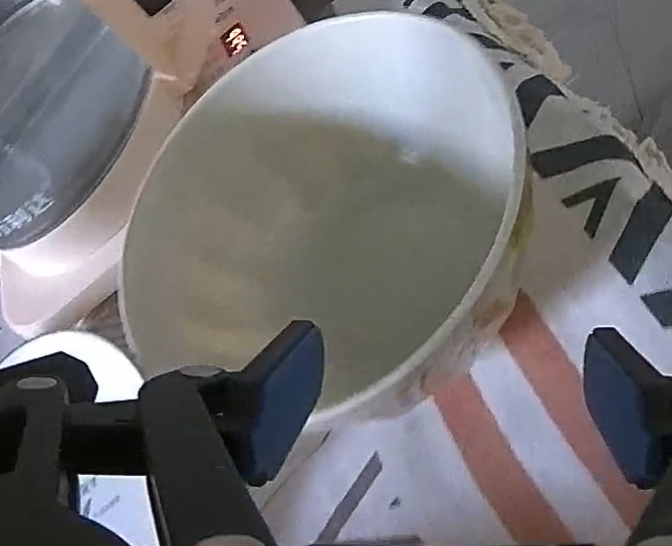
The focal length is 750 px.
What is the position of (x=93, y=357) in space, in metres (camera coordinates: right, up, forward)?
(-0.110, -0.040, 0.326)

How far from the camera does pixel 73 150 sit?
0.324 metres

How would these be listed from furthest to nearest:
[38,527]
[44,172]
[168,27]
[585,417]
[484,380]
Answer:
[168,27]
[44,172]
[484,380]
[585,417]
[38,527]

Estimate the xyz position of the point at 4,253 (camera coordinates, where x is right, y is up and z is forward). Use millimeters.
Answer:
(-175, 5, 368)

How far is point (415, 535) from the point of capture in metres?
0.248

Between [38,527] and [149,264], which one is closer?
[38,527]

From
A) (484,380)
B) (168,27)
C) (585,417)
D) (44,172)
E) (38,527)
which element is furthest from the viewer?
(168,27)

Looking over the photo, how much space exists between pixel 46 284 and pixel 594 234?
27.6 cm

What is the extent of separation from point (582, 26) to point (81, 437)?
0.654 metres

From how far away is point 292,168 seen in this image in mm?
305

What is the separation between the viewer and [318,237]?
0.308m

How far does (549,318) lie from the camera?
255mm

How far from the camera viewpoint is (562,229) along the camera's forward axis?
10.56 inches

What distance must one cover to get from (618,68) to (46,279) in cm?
58.2

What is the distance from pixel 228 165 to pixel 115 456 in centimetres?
21.5

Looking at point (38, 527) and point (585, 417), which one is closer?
point (38, 527)

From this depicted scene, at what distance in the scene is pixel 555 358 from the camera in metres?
0.246

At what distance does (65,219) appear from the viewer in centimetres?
34.2

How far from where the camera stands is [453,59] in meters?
0.241

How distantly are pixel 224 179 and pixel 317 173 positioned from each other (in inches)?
1.53

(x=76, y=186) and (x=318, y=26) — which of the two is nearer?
(x=318, y=26)

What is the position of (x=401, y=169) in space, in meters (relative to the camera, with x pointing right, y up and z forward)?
(0.026, 0.041, 0.294)

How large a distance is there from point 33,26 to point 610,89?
23.57 inches
